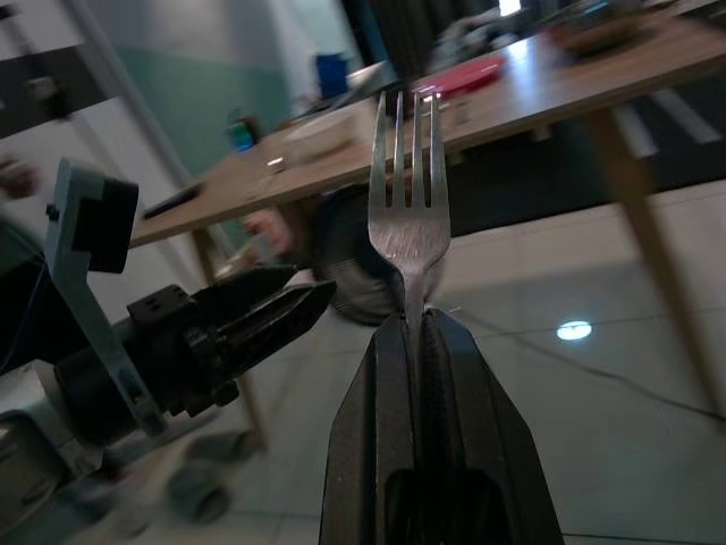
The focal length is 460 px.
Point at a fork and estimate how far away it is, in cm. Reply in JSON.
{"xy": [410, 235], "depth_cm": 12.4}
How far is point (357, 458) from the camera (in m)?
0.07
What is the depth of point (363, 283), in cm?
98.5
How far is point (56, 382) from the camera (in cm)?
20.7
